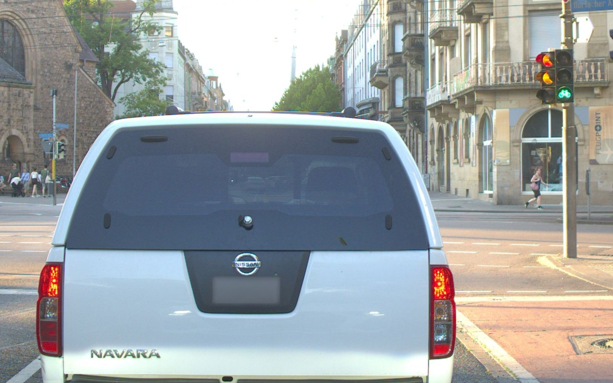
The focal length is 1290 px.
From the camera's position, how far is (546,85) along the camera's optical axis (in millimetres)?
50080

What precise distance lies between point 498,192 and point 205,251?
161 ft

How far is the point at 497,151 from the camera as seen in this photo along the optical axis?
55847 mm

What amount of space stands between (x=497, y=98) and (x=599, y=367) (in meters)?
42.2

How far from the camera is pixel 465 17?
6205cm

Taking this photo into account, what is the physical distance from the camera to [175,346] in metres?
5.26

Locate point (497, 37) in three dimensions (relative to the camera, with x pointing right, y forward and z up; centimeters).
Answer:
(811, 5477, 650)

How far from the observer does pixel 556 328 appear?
39.1 feet

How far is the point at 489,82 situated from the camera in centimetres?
5600

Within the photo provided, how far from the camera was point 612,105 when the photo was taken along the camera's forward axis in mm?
49550

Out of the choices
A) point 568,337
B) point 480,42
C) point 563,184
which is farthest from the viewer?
point 480,42

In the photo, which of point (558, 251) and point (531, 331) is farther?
point (558, 251)

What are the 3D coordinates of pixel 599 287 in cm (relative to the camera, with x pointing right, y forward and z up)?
(351, 1548, -115)

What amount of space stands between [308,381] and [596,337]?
6409 millimetres

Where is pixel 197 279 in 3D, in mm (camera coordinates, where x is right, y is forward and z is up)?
(-443, 5275, -357)

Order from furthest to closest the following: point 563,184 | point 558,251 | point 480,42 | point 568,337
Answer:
1. point 480,42
2. point 563,184
3. point 558,251
4. point 568,337

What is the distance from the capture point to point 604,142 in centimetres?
4971

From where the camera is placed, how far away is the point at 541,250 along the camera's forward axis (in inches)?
867

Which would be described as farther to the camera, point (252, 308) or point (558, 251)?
point (558, 251)

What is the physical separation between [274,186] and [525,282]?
10.6 metres

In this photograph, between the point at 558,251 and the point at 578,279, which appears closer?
the point at 578,279

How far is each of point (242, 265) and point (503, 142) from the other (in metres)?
47.4

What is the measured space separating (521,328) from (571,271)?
6098 millimetres
